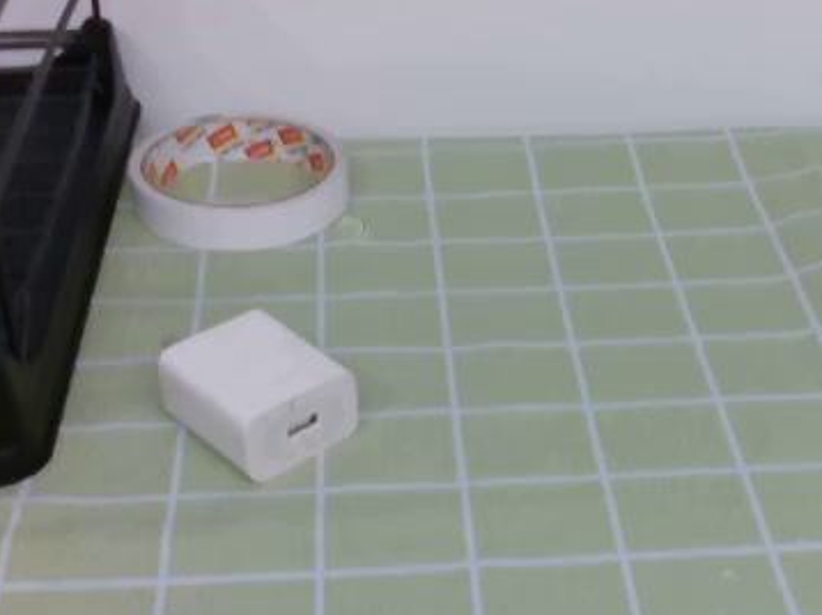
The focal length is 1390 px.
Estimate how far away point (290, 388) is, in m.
0.465
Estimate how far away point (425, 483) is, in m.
0.474
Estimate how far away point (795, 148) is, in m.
0.670
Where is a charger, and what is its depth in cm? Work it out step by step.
Pixel: (242, 382)
Endpoints: (189, 337), (328, 447)
Span in the image = √((328 - 189)² + (447 - 337)²) = 177 px
True span ≈ 6.1 cm
Distance from the camera = focal length × true span / span in the image = 1390 × 6.1 / 177 = 47.9 cm
